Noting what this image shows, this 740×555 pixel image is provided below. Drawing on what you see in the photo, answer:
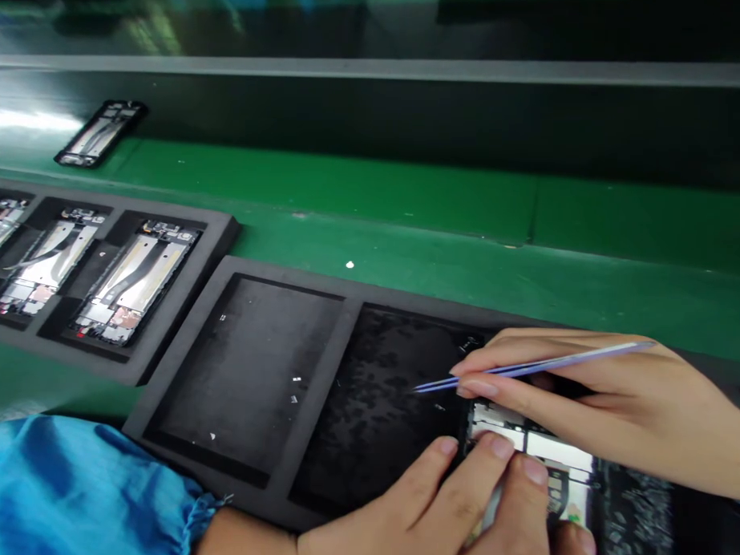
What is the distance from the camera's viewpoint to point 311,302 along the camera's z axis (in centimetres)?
22.5

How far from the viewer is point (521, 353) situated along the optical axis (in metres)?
0.162

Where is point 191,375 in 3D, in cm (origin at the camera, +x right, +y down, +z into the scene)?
(-15.1, 11.3, 18.3)

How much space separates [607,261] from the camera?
29.5cm

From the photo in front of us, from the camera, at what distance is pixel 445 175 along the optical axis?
0.340m

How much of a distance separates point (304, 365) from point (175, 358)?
107mm

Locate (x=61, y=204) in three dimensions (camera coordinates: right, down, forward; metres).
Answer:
(-0.359, -0.118, 0.214)

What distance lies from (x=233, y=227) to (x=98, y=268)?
0.532ft

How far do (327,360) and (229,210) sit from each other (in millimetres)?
231

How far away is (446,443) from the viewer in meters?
0.179

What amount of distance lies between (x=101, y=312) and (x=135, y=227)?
0.417ft

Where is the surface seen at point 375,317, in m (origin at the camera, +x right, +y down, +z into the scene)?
(0.002, 0.046, 0.230)

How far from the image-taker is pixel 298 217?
0.269 meters

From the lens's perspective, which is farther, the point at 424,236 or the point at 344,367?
the point at 424,236

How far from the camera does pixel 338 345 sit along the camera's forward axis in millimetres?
194

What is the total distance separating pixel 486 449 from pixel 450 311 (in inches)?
4.38

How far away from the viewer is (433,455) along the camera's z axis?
172 millimetres

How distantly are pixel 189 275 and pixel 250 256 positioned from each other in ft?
0.215

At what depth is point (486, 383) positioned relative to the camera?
159 millimetres
